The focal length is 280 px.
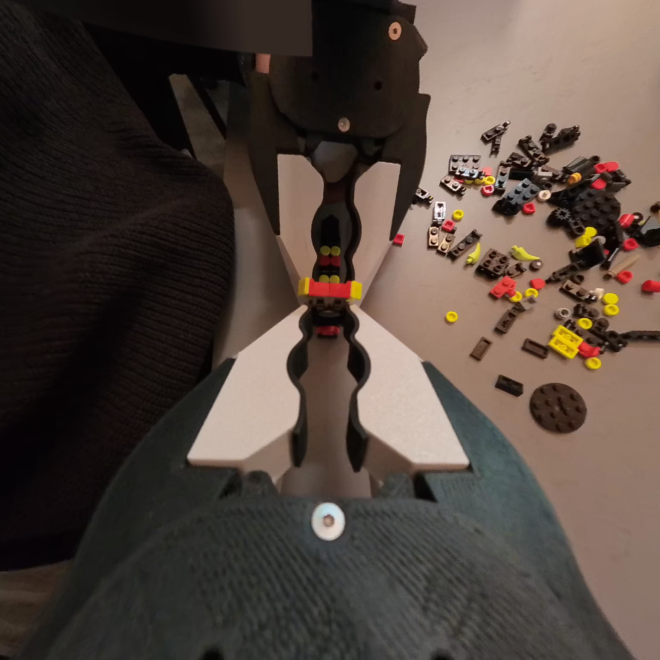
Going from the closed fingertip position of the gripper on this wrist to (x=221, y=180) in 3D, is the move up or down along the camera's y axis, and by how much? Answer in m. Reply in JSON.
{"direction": "up", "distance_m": 0.114}

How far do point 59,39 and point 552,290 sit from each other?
0.37 meters

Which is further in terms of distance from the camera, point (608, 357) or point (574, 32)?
point (574, 32)

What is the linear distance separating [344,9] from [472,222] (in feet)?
0.51

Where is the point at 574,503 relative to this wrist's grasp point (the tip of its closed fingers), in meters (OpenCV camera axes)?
(0.153, 0.123, 0.020)

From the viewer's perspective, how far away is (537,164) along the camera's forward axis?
21.9cm

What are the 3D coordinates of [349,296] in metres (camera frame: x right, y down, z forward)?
(0.009, -0.016, 0.131)

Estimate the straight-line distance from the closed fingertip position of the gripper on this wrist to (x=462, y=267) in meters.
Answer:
0.12

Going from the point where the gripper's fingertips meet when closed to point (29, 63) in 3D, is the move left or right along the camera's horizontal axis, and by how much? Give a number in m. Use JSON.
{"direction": "left", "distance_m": 0.166}

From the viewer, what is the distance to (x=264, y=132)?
13.9 cm

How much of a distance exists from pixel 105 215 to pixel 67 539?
22.8cm

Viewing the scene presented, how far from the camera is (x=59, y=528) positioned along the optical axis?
0.18 metres

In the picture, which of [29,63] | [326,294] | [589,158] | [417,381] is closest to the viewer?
[417,381]

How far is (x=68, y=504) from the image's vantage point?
173 millimetres

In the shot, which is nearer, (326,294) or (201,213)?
(326,294)

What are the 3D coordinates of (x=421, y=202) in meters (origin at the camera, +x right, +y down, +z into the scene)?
(0.076, -0.106, 0.231)

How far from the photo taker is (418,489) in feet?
0.20

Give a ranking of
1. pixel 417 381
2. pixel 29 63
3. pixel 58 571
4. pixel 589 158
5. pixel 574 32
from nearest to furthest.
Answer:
1. pixel 417 381
2. pixel 29 63
3. pixel 589 158
4. pixel 574 32
5. pixel 58 571

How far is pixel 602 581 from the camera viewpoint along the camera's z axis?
0.16 metres

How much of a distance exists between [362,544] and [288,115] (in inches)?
6.57

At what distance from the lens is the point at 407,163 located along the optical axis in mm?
152

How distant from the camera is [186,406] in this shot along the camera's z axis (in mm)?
77

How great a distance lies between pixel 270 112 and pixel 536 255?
0.20 meters

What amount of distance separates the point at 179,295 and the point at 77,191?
0.268 feet

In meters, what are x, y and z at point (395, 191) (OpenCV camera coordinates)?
(0.037, -0.079, 0.157)

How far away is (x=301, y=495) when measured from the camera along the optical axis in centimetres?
19.5

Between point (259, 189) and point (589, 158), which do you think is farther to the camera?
point (589, 158)
